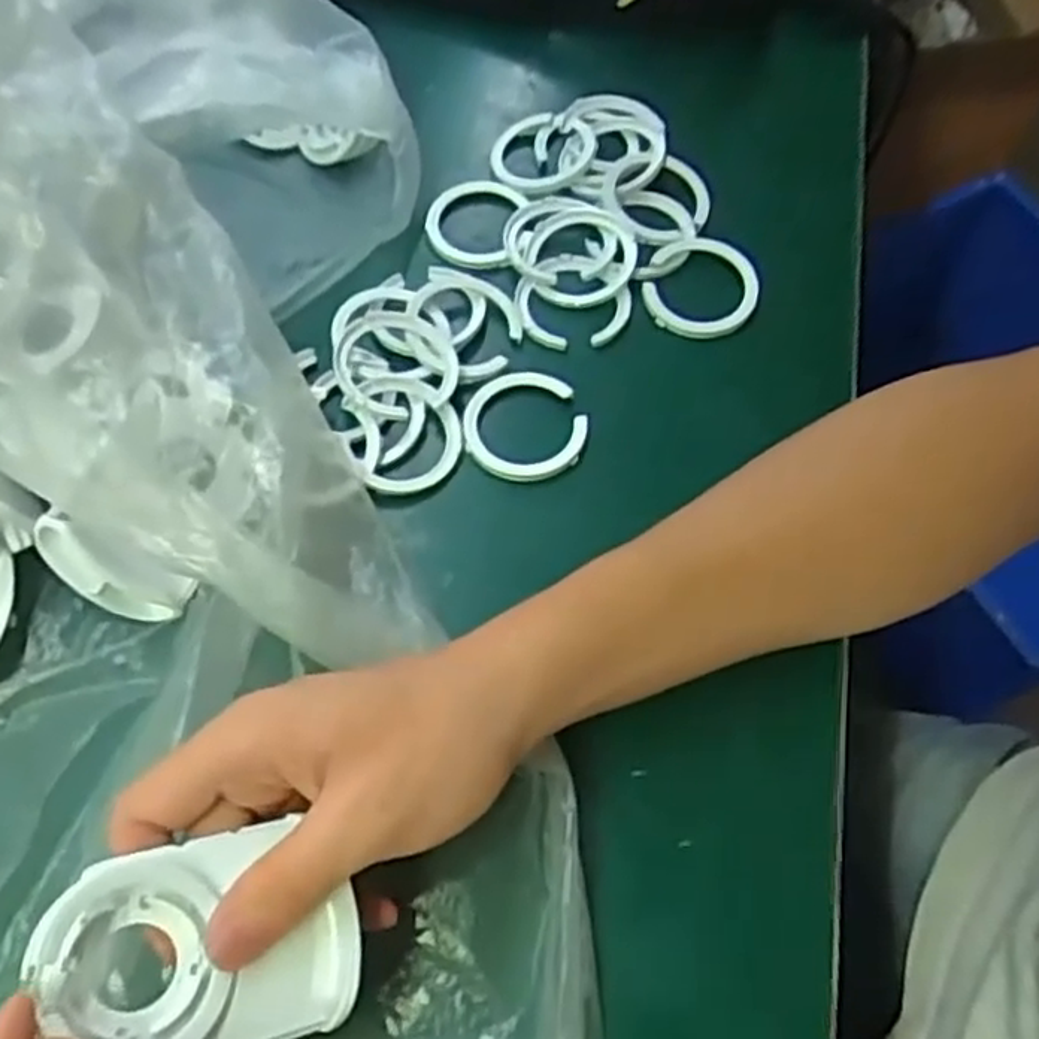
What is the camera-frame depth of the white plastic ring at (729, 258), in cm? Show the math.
Opposite edges: (641, 288), (760, 288)
Physical size parallel to the image plane ≈ 5.3 cm
Size in the image = 760 - 641 = 119 px
Focal length ≈ 1000 px
Distance from the camera = focal length × physical size / size in the image = 1000 × 5.3 / 119 = 44.5 cm
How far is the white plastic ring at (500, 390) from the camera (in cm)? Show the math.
Opposite edges: (462, 427), (588, 427)
Physical size parallel to the image plane ≈ 5.2 cm
Size in the image = 588 - 462 = 126 px
Distance from the camera = focal length × physical size / size in the image = 1000 × 5.2 / 126 = 41.3 cm
